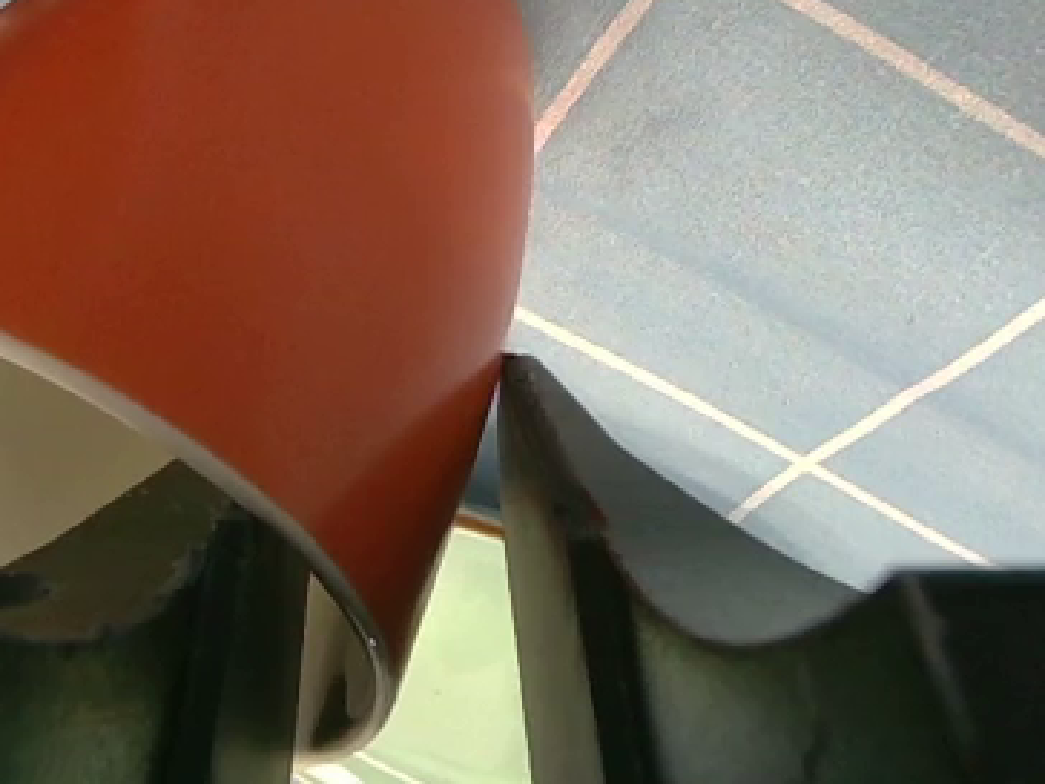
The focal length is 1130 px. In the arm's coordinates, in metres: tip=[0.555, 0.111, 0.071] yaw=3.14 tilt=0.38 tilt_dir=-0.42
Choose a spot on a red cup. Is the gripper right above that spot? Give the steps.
Red cup: pixel (193, 213)
Going straight down, the gripper lands at: (523, 143)
Error right in the picture ≈ -0.009 m
Error up in the picture ≈ 0.047 m, ignoring height (the point only appears below the landing spot because of the viewpoint)
Picture right, in the arm's axes = (cos(yaw), sin(yaw)) = (cos(3.14), sin(3.14)) = (-1.000, 0.002)
Picture up, in the arm's axes = (-sin(yaw), cos(yaw)) = (-0.002, -1.000)
Move = error right * picture right + error up * picture up = -0.009 * (-1.000, 0.002) + 0.047 * (-0.002, -1.000) = (0.009, -0.047) m
New position = tip + move = (0.555, 0.111) + (0.009, -0.047) = (0.564, 0.064) m
Length of the move = sqrt(0.009^2 + (-0.047)^2) = 0.048 m
Lined up (within 0.02 m)? 0.048 >= 0.02, so no
